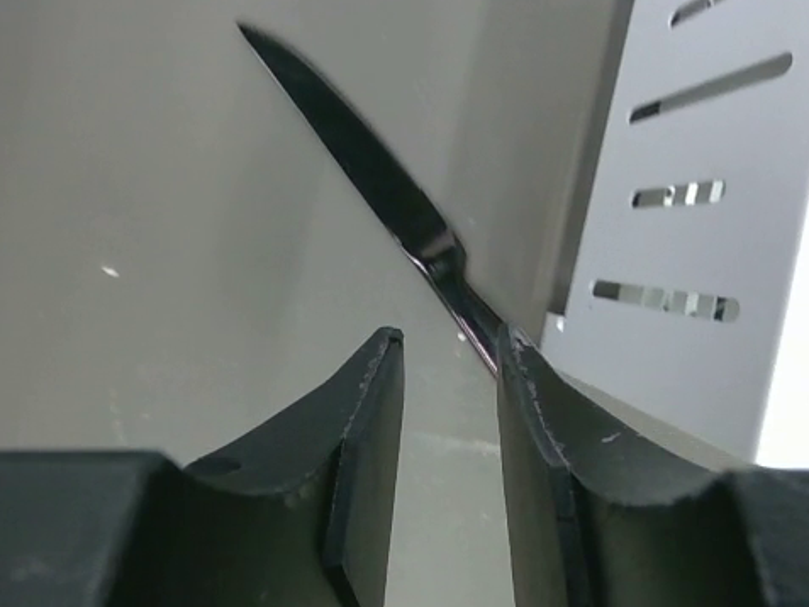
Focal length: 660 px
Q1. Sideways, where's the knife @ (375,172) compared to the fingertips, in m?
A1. Estimate: 0.027 metres to the left.

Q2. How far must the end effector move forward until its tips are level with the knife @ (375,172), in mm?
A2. 105 millimetres in the pointing direction.

